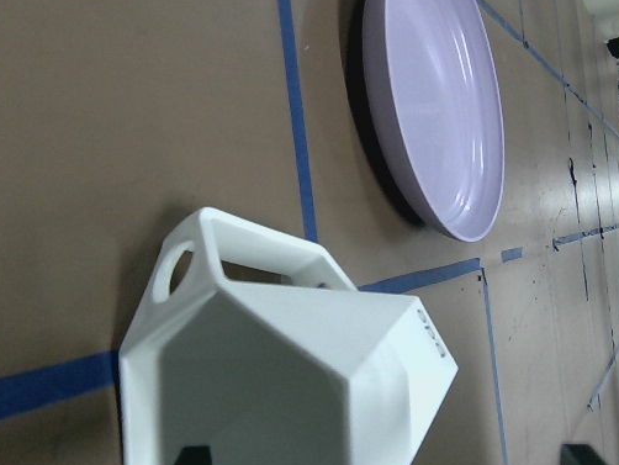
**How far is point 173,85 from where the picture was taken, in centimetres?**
About 20.2 cm

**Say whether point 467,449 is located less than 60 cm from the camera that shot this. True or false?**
True

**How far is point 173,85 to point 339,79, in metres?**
About 0.115 m

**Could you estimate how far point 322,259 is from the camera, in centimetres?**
About 22.9 cm

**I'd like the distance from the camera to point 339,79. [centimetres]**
About 29.4 cm

